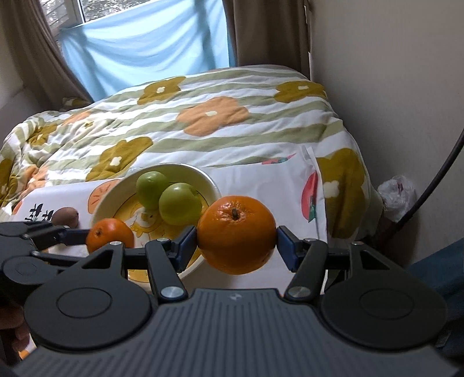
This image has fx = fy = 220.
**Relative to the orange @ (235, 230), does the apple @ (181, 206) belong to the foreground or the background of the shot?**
the background

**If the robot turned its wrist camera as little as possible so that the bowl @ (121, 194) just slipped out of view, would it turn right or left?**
right

